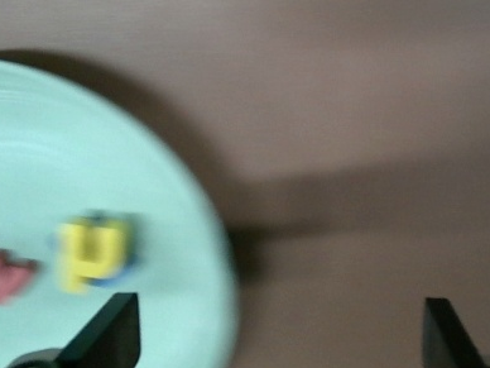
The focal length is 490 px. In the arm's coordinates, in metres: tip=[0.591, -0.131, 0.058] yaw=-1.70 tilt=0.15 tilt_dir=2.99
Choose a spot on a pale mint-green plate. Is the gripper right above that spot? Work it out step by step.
Pale mint-green plate: pixel (177, 209)
Where the gripper would land: (291, 239)
Error right in the picture: about -0.047 m
Error up in the picture: about 0.021 m
Picture right, in the arm's axes = (cos(yaw), sin(yaw)) = (cos(-1.70), sin(-1.70)) = (-0.129, -0.992)
Picture up, in the arm's axes = (-sin(yaw), cos(yaw)) = (0.992, -0.129)
Move = error right * picture right + error up * picture up = -0.047 * (-0.129, -0.992) + 0.021 * (0.992, -0.129) = (0.027, 0.044) m
New position = tip + move = (0.591, -0.131) + (0.027, 0.044) = (0.618, -0.087) m
Distance to move = sqrt(0.027^2 + 0.044^2) = 0.052 m
Lined up (within 0.02 m)? 0.052 >= 0.02, so no
